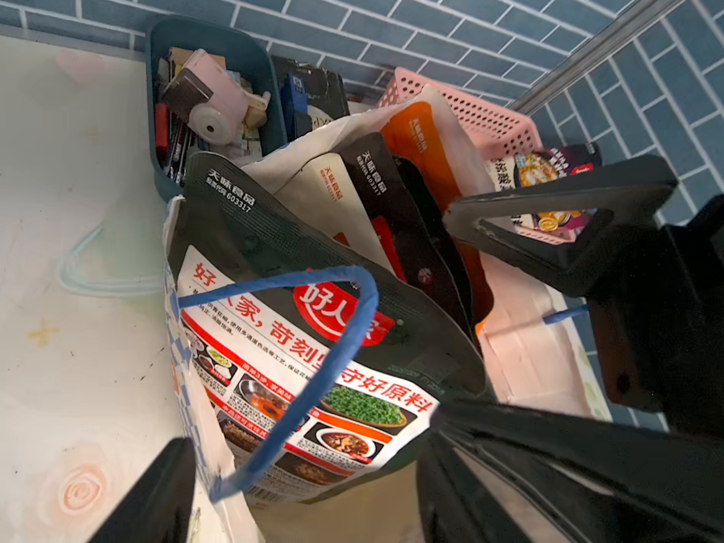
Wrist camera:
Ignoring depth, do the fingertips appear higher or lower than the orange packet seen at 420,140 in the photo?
The fingertips are lower in the photo.
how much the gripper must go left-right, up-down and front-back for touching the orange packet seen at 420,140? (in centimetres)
Go 8.0 centimetres right, 1.3 centimetres up and 20.1 centimetres forward.
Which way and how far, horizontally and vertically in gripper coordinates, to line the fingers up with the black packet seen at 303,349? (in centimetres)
Aligning the claw with the black packet seen at 303,349 in the tool frame takes 0.1 centimetres left and 5.7 centimetres down.
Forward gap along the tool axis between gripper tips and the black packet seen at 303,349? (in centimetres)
It's 8.7 centimetres.
